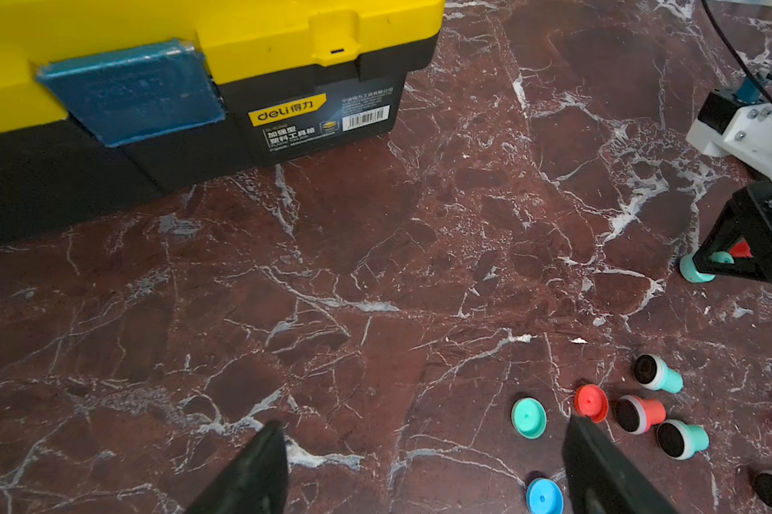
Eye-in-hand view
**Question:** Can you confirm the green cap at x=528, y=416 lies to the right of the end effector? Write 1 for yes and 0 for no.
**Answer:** 1

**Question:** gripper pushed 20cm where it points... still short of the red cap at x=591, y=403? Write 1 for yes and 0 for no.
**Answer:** 0

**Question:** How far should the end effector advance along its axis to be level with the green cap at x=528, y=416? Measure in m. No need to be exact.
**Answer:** Approx. 0.14m

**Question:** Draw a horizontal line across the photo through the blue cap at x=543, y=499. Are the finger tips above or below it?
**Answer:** Above

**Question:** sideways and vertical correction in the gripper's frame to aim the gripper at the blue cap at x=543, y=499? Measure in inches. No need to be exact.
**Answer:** Right by 3in; down by 9in

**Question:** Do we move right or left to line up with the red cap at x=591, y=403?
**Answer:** Right

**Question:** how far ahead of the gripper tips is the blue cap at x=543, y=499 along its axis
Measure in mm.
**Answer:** Approx. 106mm

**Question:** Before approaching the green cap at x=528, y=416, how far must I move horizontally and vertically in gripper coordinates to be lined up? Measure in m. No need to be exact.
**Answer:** Right by 0.08m; down by 0.18m

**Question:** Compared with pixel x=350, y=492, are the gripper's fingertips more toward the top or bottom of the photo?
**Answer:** Top

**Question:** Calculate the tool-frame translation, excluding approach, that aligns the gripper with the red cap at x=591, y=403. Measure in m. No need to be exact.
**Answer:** Right by 0.14m; down by 0.19m

